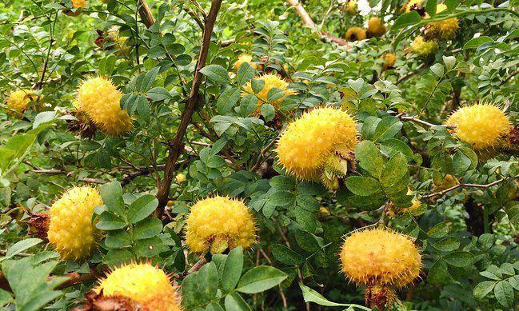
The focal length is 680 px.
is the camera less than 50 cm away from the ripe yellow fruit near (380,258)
yes

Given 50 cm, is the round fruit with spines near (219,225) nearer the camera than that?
yes

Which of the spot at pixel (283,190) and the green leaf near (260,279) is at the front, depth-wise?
green leaf near (260,279)

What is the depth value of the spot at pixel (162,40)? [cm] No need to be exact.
41

